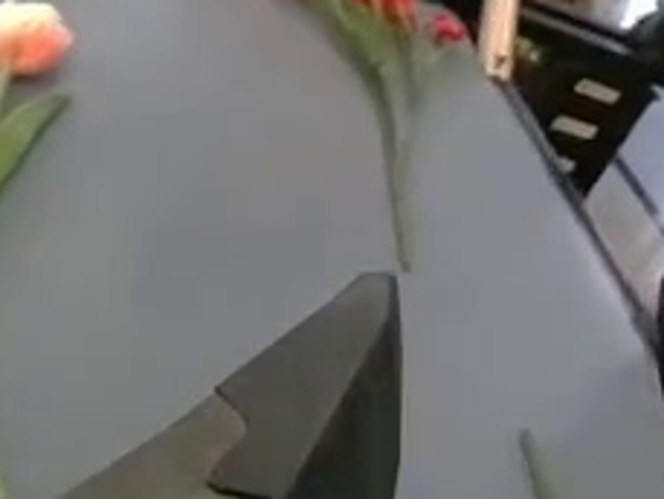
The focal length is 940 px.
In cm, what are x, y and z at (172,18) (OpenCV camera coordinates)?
(-9.2, -13.6, 55.5)

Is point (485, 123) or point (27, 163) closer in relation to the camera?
point (27, 163)

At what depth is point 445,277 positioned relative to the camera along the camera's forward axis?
0.457 metres

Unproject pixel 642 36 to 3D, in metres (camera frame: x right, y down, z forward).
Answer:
(0.301, -0.206, 0.869)

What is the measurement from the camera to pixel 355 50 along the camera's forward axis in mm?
626

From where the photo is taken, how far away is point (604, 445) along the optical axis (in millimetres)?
401

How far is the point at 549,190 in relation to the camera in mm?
580

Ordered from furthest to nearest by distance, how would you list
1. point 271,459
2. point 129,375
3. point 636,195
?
point 636,195, point 129,375, point 271,459

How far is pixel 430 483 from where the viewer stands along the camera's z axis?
344mm

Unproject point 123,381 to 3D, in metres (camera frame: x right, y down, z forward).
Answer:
(-0.068, 0.043, 0.329)

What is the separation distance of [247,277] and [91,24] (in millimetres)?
196

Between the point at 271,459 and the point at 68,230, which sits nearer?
the point at 271,459

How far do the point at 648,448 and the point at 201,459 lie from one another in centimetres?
38.2

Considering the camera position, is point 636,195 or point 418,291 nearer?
point 418,291

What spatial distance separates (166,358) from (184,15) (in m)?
0.280

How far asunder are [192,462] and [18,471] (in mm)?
238

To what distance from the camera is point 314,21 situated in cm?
63.7

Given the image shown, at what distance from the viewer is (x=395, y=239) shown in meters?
0.466

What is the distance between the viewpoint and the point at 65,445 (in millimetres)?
300

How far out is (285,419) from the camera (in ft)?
0.238

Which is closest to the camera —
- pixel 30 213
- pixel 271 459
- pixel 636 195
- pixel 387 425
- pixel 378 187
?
pixel 271 459

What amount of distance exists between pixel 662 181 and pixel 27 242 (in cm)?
289.1

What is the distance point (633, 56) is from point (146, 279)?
0.612 meters
